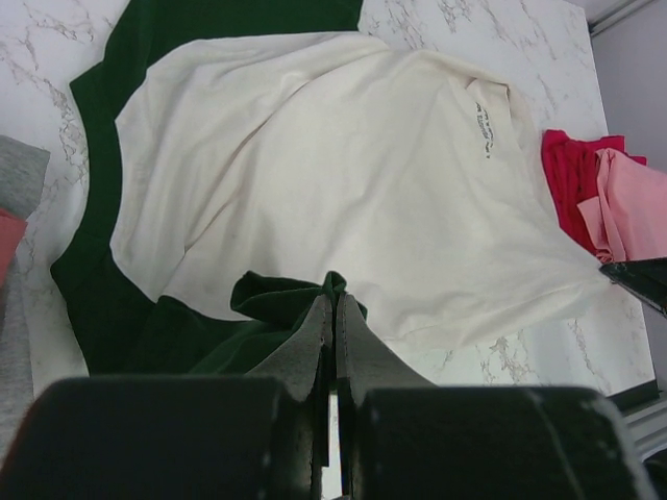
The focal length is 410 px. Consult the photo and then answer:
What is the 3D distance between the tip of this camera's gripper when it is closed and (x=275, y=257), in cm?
27.3

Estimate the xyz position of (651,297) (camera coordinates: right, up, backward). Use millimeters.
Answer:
(349, -51, -451)

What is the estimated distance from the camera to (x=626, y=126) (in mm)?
785

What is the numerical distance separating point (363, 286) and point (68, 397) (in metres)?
0.427

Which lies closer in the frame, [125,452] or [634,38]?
[125,452]

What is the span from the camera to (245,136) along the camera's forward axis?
41.8cm

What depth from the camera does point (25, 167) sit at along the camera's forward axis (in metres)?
0.257

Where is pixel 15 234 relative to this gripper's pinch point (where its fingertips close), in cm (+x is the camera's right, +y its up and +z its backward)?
(-18.9, 2.9, -8.8)

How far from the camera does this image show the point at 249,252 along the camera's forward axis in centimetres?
40.3

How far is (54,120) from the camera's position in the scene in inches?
13.46

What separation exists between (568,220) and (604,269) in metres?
0.133

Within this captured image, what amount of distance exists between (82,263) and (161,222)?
0.071 metres

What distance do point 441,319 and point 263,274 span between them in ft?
0.757

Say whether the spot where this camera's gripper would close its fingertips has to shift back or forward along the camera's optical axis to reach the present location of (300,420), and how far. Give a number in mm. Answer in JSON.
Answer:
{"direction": "back", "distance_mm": 104}

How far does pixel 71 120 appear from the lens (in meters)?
0.348

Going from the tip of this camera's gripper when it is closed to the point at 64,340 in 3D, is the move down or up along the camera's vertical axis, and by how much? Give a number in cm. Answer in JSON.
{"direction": "down", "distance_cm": 5.2}

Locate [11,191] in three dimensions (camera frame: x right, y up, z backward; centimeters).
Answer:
(-20.7, 3.8, -25.5)

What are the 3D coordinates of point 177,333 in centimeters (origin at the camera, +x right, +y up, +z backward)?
(-13.6, -6.9, -34.1)

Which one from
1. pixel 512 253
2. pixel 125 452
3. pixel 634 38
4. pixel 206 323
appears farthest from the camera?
pixel 634 38

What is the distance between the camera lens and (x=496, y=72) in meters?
0.624

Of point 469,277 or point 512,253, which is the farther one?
point 512,253

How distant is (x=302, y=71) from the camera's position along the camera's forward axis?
46.1 centimetres

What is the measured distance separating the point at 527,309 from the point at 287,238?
0.369m

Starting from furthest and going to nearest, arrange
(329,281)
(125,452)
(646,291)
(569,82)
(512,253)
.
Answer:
(569,82) > (512,253) > (646,291) > (329,281) > (125,452)

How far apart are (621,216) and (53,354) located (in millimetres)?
697

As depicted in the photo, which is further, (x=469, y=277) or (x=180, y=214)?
(x=469, y=277)

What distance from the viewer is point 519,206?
1.963ft
